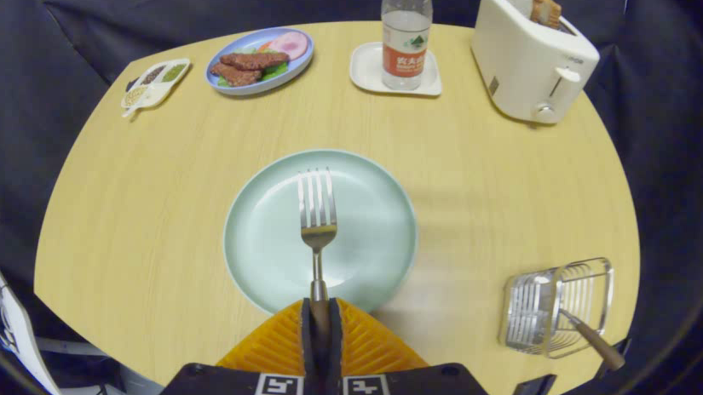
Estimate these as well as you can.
<question>Can you tell me which is farther away, the surface at <173, 243> or the surface at <137, 98>? Format: JSON</question>
<answer>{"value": "surface at <137, 98>"}</answer>
<question>what depth is the surface at <557, 221> at
[cm] Format: JSON</question>
<answer>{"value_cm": 29}</answer>
<question>quick q: the surface at <495, 240> farther from cam than the surface at <98, 142>? Format: JSON</question>
<answer>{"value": false}</answer>
<question>Measure the surface at <557, 221> to the surface at <173, 243>, straight line. [cm] Format: JSON</question>
<answer>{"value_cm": 51}</answer>
<question>How far away from the viewer does the surface at <281, 233> sit, in cm? Format: JSON</question>
<answer>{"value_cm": 29}</answer>
